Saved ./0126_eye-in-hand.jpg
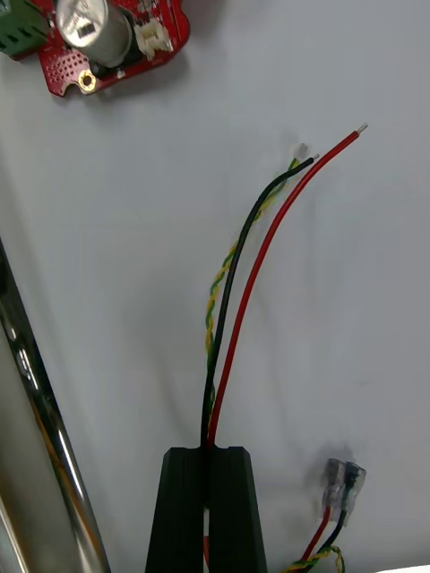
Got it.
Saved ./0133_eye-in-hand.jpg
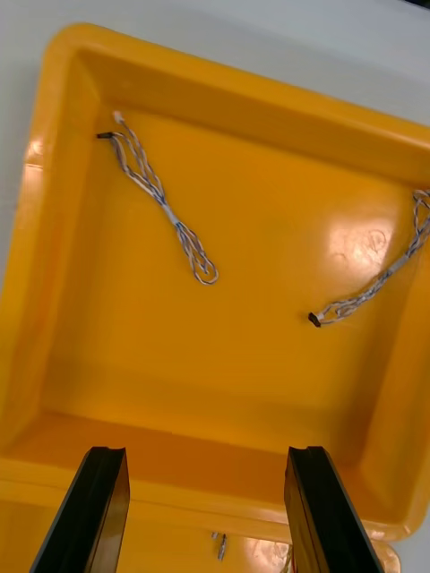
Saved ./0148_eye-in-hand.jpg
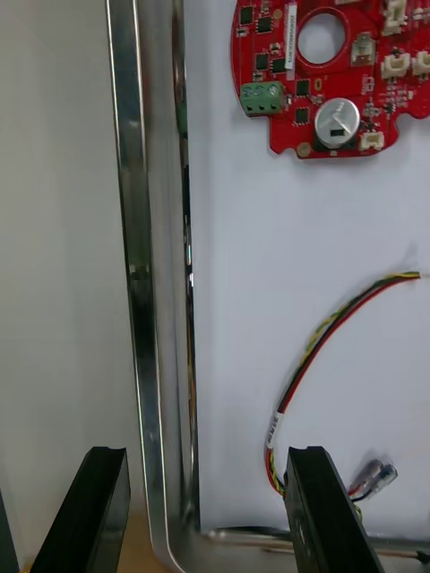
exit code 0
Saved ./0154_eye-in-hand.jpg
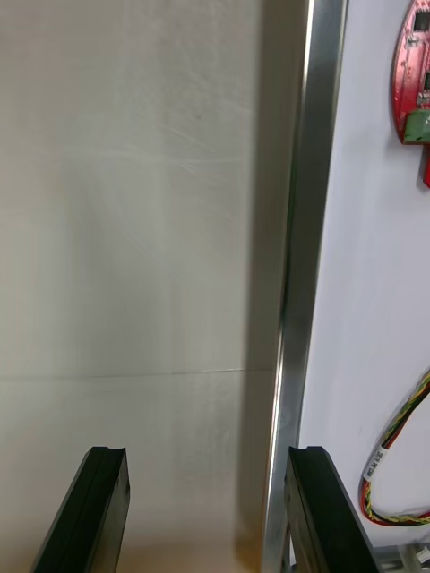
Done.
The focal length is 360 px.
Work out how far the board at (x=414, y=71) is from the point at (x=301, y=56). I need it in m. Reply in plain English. It's about 0.04 meters.
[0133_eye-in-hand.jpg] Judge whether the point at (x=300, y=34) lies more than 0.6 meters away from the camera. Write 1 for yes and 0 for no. 0
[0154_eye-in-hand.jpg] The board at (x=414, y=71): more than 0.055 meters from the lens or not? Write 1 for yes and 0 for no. 1
